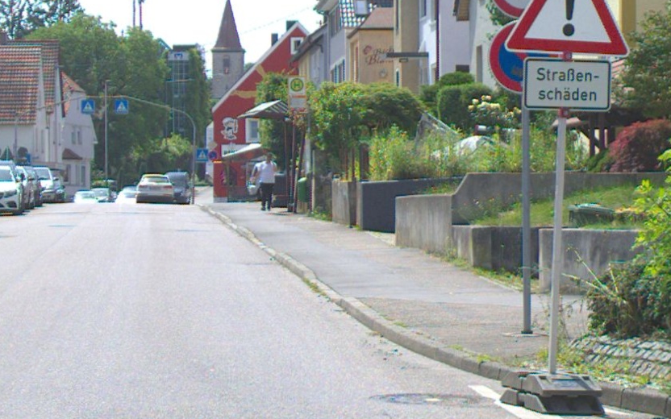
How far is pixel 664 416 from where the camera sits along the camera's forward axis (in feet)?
56.1

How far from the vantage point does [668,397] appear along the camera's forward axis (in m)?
17.4

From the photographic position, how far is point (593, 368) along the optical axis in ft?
60.5

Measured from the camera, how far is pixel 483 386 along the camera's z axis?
18620mm

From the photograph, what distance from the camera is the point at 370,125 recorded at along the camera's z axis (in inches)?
2716

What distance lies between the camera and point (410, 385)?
61.6 ft
